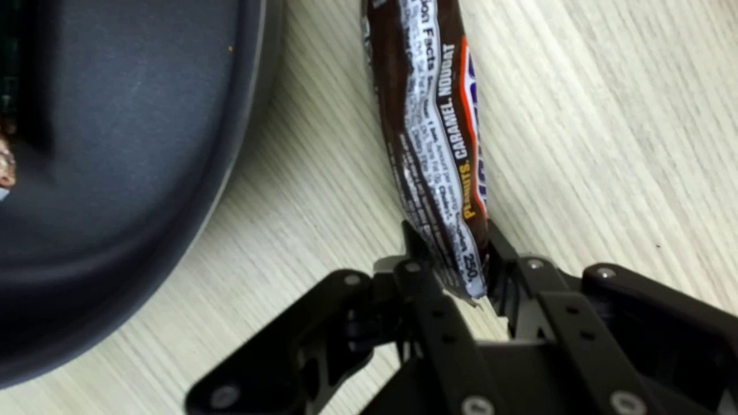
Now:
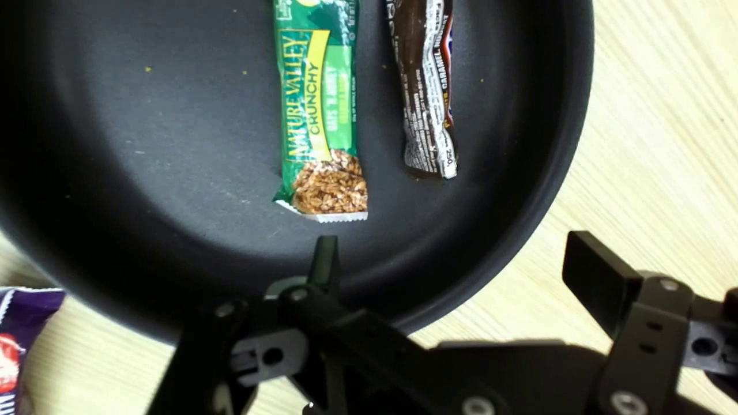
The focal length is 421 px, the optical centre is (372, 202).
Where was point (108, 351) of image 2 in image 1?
out of view
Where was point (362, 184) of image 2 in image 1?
[2, 144]
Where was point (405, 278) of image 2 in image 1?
[35, 311]
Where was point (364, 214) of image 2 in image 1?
[2, 192]
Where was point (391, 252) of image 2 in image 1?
[53, 267]
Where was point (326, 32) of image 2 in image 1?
out of view
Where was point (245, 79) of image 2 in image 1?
out of view
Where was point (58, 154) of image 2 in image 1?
out of view
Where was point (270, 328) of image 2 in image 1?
on the gripper
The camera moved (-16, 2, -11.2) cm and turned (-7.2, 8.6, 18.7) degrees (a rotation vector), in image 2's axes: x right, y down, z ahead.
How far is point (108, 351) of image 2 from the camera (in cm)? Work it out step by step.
In image 1: out of view, so can't triangulate
Estimated depth: about 28.0 cm
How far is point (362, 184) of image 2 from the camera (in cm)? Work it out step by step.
In image 1: (2, 144)
Lens distortion: small
Corrected for the turn = (2, 144) rotated by (7.2, -8.6, -18.7) degrees = (-139, 232)
Shift in x = -139 - 362 = -501 px
Pixels from centre = -139 - 372 = -511 px
Depth = (focal length * move right - pixels from centre * move ahead) / shift = (421 * (-16) - (-511) * (-11.2)) / (-501) = (-6736 - 5723.2) / (-501) = -12459.2 / (-501) = 24.9 cm
